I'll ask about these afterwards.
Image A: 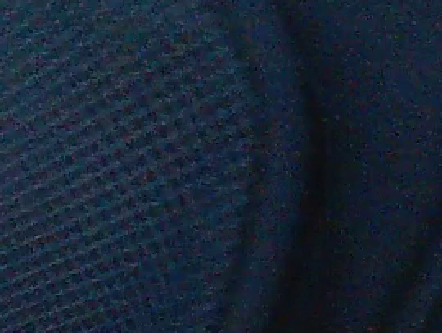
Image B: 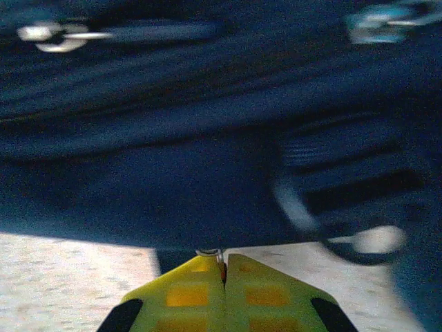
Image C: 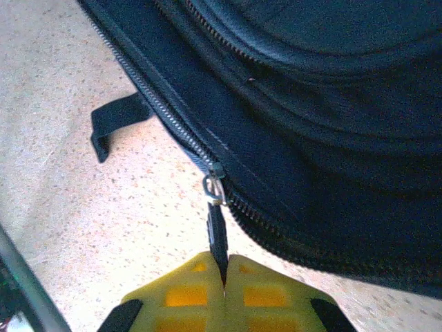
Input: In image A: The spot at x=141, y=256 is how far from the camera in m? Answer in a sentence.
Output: From where the picture was taken, the spot at x=141, y=256 is about 0.086 m away.
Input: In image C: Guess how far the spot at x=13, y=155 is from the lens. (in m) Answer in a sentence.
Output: From where the picture was taken, the spot at x=13, y=155 is about 0.347 m away.
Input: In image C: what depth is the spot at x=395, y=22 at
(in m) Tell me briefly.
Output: The spot at x=395, y=22 is at a depth of 0.105 m.
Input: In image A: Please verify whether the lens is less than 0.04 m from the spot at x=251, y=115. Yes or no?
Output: no
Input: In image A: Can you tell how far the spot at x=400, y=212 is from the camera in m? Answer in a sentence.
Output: The spot at x=400, y=212 has a depth from the camera of 0.091 m.
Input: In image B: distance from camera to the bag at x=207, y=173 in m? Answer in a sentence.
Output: From the look of it, the bag at x=207, y=173 is 0.084 m from the camera.
